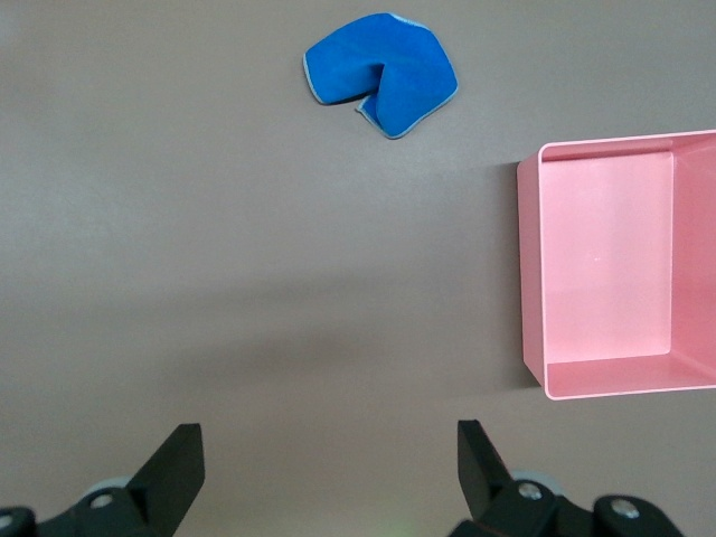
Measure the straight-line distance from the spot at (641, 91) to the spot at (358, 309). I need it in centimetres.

They're about 50.1 centimetres apart.

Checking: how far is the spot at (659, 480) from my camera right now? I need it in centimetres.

Somewhere near 67.2 centimetres.

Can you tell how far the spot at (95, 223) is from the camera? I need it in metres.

Somewhere near 0.628 metres.

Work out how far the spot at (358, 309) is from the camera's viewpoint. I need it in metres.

0.641 metres.

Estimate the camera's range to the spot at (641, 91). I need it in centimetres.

Roughly 59.6 centimetres from the viewpoint.

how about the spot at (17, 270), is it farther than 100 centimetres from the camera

no

